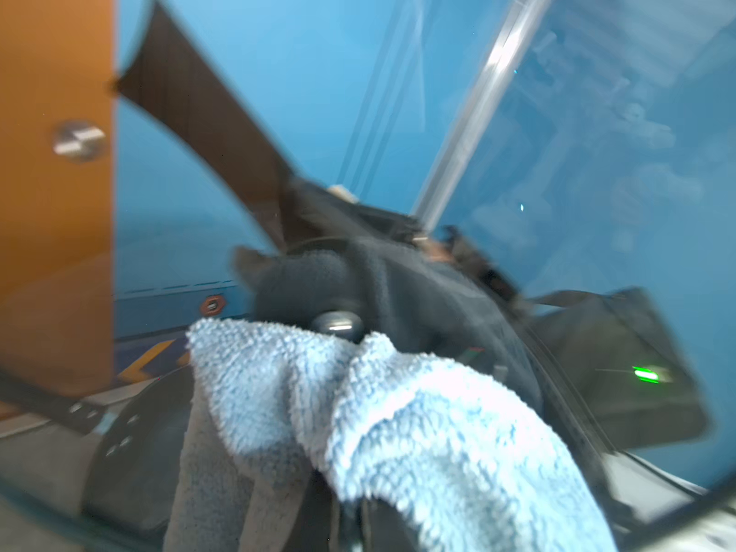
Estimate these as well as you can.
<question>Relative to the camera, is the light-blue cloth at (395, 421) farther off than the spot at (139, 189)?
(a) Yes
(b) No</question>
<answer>(b)</answer>
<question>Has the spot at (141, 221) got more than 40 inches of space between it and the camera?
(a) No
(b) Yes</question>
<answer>(a)</answer>
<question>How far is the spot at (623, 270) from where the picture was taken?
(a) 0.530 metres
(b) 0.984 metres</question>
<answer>(a)</answer>
